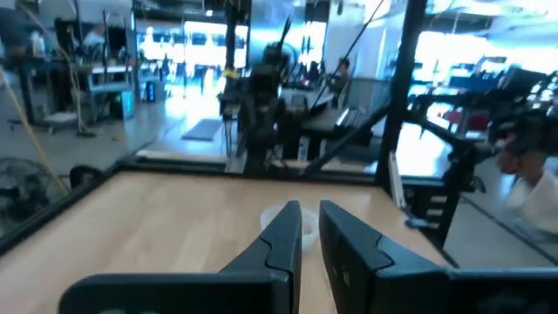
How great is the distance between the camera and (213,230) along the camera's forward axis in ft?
1.753

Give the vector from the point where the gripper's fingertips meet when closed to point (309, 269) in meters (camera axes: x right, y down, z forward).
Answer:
(0.035, 0.157, 0.346)

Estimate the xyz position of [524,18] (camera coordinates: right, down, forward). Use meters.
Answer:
(2.816, -1.636, 3.240)

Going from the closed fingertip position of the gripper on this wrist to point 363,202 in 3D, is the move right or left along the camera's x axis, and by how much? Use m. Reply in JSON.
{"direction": "right", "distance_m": 0.197}

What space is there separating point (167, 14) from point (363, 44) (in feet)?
9.303

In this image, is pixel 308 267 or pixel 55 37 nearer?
pixel 308 267

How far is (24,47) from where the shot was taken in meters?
3.143

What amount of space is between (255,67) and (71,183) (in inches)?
19.77

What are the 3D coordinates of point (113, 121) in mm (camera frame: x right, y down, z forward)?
(-2402, -550, 4020)

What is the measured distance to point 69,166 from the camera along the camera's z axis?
2.541 m

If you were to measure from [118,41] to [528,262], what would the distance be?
5.030 metres

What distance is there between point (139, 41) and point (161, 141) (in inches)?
71.90

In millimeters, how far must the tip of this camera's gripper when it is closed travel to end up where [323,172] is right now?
741

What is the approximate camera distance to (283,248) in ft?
0.226

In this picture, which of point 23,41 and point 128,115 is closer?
point 23,41

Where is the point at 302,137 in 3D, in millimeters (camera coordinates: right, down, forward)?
(93, -101, 1259)

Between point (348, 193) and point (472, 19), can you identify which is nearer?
point (348, 193)

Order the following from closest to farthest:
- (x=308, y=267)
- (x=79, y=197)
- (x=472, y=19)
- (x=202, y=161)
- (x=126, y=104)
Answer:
(x=308, y=267)
(x=79, y=197)
(x=202, y=161)
(x=472, y=19)
(x=126, y=104)

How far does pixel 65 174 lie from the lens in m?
2.384

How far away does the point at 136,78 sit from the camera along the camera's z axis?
13.694 feet

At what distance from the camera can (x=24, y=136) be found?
3.138 m

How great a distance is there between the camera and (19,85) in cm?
319.8

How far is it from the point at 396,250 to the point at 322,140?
118.8 cm

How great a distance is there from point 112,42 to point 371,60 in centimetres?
343.2

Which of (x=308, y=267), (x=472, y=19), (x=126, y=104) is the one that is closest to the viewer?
(x=308, y=267)

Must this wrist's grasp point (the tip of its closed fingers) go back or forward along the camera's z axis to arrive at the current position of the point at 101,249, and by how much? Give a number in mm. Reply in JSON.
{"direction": "forward", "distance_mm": 344}

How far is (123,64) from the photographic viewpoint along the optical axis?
399.1 cm
